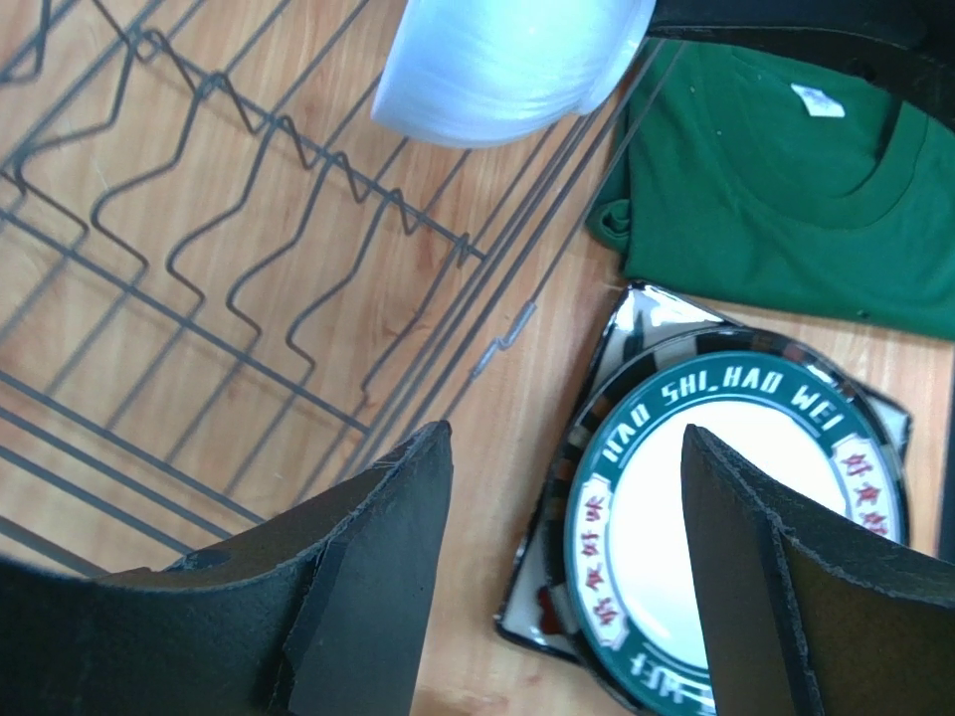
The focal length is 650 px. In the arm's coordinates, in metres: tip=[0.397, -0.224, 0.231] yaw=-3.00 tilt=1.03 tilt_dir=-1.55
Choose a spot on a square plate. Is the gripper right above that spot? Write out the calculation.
Square plate: pixel (639, 317)
Spot straight below the gripper: (490, 453)
Gap right in the picture ≈ 0.082 m
Gap up in the picture ≈ 0.078 m
Picture right, in the arm's axes = (cos(yaw), sin(yaw)) = (cos(-3.00), sin(-3.00)) = (-0.990, -0.141)
Picture up, in the arm's axes = (-sin(yaw), cos(yaw)) = (0.141, -0.990)
Move = gap right × picture right + gap up × picture up = 0.082 × (-0.990, -0.141) + 0.078 × (0.141, -0.990) = (-0.070, -0.089) m
Goal = tip + move = (0.397, -0.224) + (-0.070, -0.089) = (0.327, -0.313) m
Length of the move = √((-0.070)² + (-0.089)²) = 0.113 m
Lined up (within 0.02 m)? 0.113 ≥ 0.02, so no
